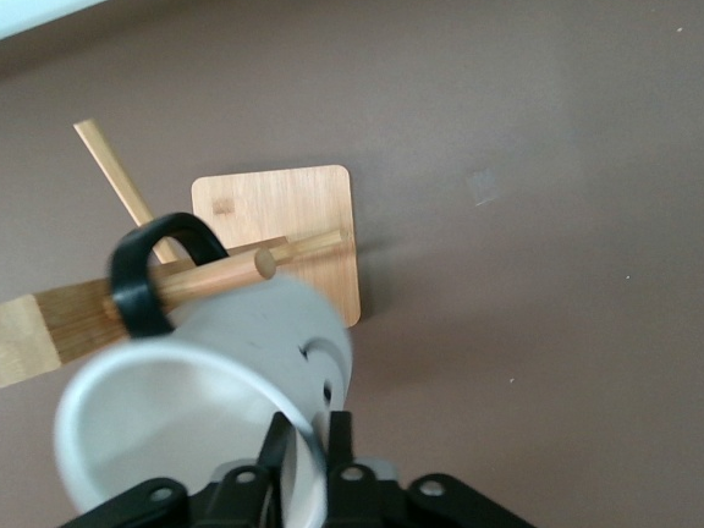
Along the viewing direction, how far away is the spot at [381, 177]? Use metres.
~0.462 m
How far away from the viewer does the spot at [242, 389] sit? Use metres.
~0.209 m
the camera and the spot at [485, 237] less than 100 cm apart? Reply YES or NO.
YES
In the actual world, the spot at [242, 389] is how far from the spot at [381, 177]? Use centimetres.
~29.9 cm
